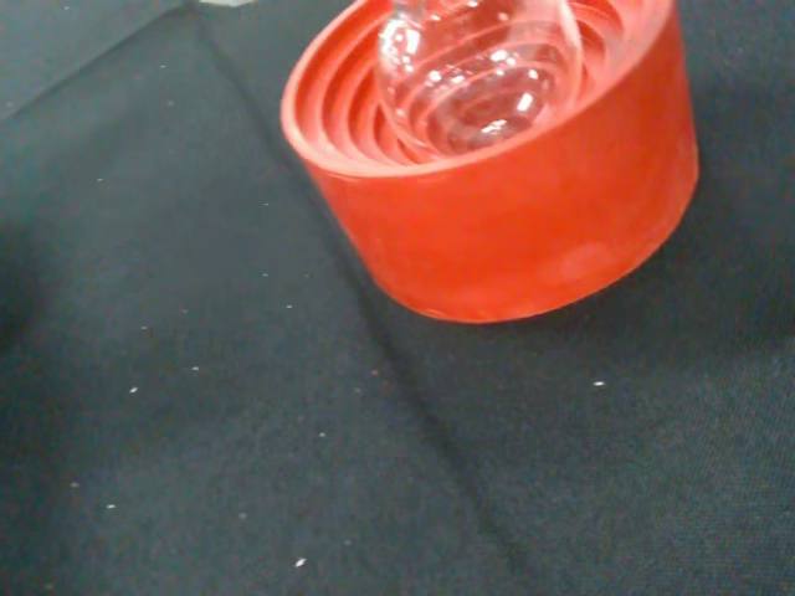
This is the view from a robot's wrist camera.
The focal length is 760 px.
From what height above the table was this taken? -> roughly 14 cm
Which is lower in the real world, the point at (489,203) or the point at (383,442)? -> the point at (383,442)
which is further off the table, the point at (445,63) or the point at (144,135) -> the point at (445,63)
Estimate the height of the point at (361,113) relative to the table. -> roughly 4 cm
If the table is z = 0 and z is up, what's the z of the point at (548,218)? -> roughly 3 cm
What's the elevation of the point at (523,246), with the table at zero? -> roughly 2 cm
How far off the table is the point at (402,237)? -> roughly 3 cm
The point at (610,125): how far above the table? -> roughly 4 cm
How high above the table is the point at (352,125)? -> roughly 4 cm
